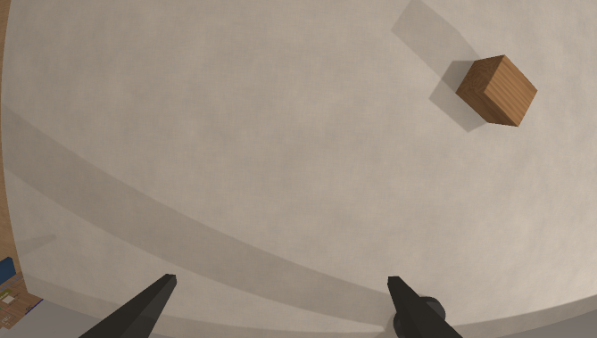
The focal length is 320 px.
how far away is the block at 497,91 from the point at 510,16
I need it in cm. -> 17.4 centimeters
how far away is the point at 558,22 from the point at 566,321
I need it in cm. -> 72.5 centimeters
how far away is the point at 326,143 from the point at 361,114
I need it in cm. -> 6.1 centimeters
how far away is the point at 477,45 from the point at 271,99
I need it in cm. -> 31.0 centimeters
Tell me how far into the scene the point at 326,143 sits, measured from the camera. I need it in cm. -> 42.0 centimeters
What's the depth to the block at 497,91, in cm? -> 33.0 centimeters
Distance of the point at 361,114 from the lens, in cm? -> 41.3 centimeters
